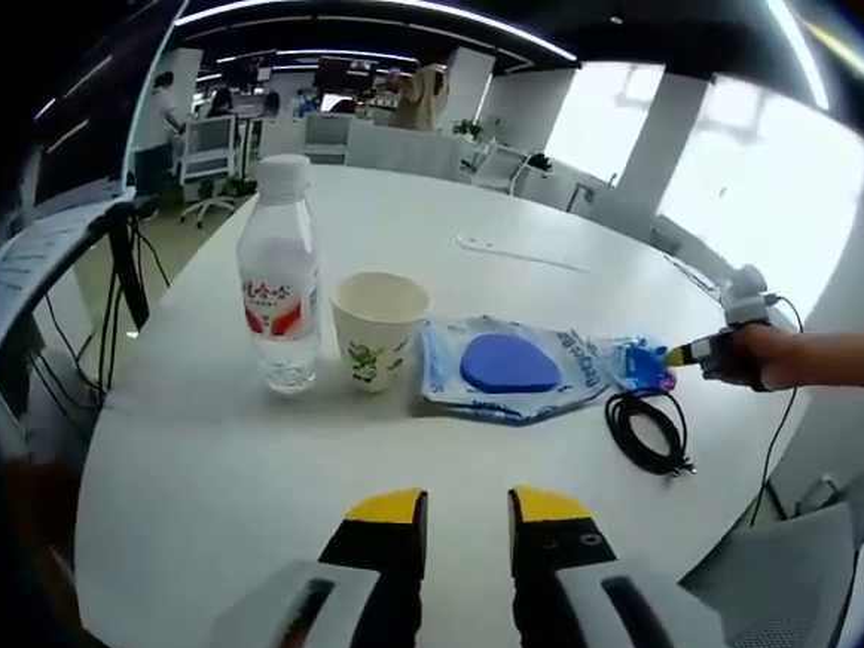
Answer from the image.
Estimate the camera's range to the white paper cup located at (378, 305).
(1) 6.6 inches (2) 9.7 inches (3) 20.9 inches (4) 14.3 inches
(2)
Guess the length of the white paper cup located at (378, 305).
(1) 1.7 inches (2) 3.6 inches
(2)
